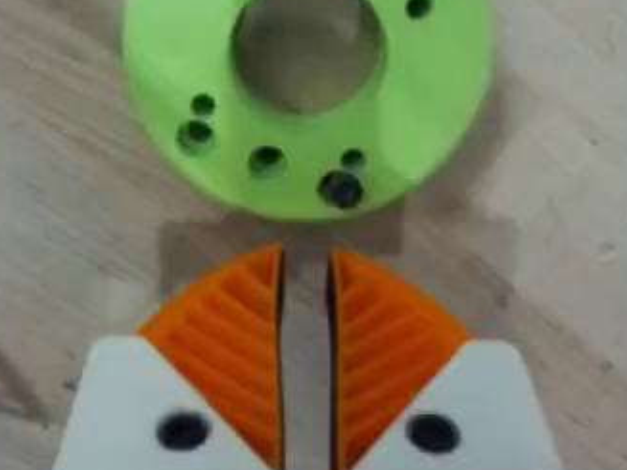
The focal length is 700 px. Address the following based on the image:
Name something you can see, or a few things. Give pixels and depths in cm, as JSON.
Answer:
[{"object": "green disc", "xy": [307, 54], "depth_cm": 18.7}]

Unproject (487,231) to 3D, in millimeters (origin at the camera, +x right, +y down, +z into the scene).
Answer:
(52, -1, 212)

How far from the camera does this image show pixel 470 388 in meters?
0.143

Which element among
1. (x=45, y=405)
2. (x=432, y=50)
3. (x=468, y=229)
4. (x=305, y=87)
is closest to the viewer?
(x=432, y=50)

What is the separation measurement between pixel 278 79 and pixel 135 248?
2.64 inches

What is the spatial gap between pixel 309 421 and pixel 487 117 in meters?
0.116

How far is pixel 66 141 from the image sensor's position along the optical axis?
19.6 cm

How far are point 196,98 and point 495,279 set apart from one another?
0.107 metres

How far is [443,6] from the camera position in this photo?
0.166 metres

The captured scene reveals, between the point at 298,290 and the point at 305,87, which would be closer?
the point at 305,87

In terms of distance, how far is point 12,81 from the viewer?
0.617ft

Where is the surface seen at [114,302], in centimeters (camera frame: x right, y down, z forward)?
(-6.3, 2.1, 21.8)

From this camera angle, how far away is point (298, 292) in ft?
0.718

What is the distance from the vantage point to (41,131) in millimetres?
194

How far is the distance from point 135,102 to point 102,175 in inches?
1.37

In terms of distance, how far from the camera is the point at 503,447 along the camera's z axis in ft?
0.424

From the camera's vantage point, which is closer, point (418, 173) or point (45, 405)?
point (418, 173)

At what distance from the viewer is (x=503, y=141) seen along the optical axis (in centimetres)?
20.0
